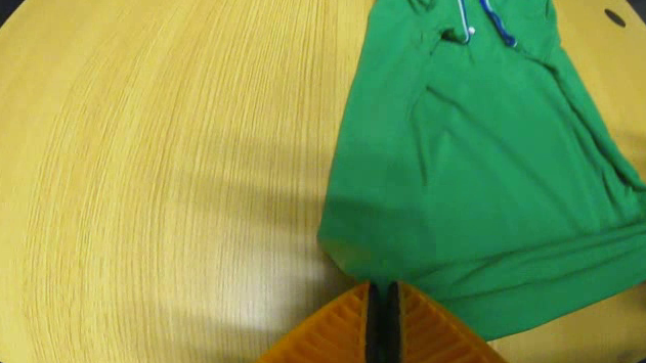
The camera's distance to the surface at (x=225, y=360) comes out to sixteen centimetres.
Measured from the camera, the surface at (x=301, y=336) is eleven centimetres away.
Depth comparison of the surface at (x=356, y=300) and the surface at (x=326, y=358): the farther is the surface at (x=356, y=300).
